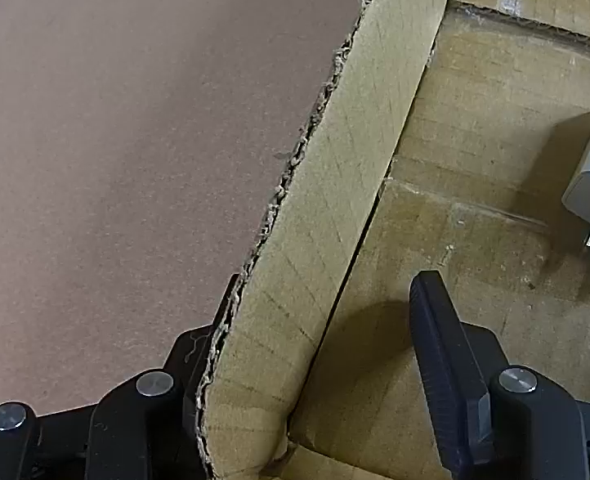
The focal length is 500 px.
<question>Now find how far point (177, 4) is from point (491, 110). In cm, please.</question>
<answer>Just about 13.4 cm.</answer>
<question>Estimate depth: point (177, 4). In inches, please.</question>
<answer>It's roughly 7.5 in from the lens.</answer>
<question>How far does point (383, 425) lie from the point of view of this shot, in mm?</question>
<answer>About 119 mm.</answer>
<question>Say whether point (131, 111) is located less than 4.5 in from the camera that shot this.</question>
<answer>no</answer>
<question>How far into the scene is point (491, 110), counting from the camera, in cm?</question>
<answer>15.0 cm, roughly.</answer>
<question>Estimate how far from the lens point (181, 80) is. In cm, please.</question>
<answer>It's 17.4 cm away.</answer>
